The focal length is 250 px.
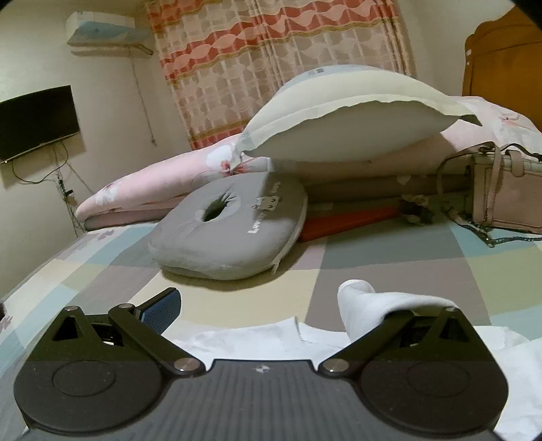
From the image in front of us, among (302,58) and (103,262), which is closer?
(103,262)

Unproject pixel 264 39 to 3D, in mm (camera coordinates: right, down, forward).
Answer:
(22, -1696, 1745)

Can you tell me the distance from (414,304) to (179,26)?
114.70 inches

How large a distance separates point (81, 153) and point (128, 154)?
1.691ft

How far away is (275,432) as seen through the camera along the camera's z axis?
0.04 m

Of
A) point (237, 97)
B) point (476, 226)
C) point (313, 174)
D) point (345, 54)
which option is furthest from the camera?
point (237, 97)

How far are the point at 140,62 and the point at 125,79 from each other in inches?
13.50

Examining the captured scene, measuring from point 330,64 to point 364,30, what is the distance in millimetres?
468

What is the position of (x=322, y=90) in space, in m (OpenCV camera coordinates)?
(0.099, -0.231, 0.359)

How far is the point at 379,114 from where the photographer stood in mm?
331

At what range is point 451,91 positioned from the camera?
139.1cm

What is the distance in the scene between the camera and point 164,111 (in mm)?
2377

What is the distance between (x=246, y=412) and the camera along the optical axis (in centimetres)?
4.2

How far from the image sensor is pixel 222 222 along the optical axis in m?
0.46

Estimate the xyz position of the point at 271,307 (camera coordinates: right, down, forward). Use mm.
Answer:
(13, 104, 340)

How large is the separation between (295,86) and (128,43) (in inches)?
105.50

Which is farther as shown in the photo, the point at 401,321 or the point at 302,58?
the point at 302,58

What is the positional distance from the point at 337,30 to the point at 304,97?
6.419ft

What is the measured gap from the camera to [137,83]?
205.2 cm

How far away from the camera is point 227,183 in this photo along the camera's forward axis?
579mm

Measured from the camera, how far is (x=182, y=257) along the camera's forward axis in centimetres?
42.1

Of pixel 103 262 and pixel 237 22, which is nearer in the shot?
pixel 103 262

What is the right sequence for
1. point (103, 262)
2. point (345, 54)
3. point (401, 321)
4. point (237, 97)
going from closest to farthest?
1. point (401, 321)
2. point (103, 262)
3. point (345, 54)
4. point (237, 97)
